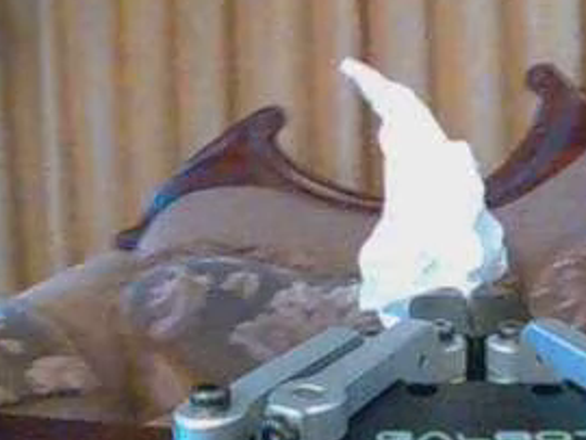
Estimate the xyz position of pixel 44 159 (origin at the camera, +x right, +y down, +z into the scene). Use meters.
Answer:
(-0.694, -0.181, 2.535)

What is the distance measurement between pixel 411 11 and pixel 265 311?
97.6 cm

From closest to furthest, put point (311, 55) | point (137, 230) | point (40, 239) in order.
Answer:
point (137, 230), point (311, 55), point (40, 239)

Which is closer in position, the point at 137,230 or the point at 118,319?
the point at 118,319

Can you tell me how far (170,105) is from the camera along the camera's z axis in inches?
95.18

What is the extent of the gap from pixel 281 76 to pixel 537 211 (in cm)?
92.5

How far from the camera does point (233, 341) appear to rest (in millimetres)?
1508

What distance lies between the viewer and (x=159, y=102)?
2.426 metres

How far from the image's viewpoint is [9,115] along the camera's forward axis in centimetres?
256.5

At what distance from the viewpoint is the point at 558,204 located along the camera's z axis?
1550 millimetres

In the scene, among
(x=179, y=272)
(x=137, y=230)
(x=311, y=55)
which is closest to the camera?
(x=179, y=272)

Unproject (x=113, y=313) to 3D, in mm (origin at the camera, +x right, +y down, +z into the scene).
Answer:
(-312, 161, 1612)

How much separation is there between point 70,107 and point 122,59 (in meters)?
0.206

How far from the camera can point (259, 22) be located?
225.8 cm

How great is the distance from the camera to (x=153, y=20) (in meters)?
2.370

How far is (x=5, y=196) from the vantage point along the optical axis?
2.609m

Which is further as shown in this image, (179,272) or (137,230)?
(137,230)

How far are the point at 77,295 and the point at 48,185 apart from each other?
3.186 feet

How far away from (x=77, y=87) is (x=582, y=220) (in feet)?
5.059

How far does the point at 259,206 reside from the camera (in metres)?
1.740

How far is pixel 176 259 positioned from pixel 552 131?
0.735m

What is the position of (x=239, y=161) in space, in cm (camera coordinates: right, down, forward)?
(-10.4, -12.3, 177.7)
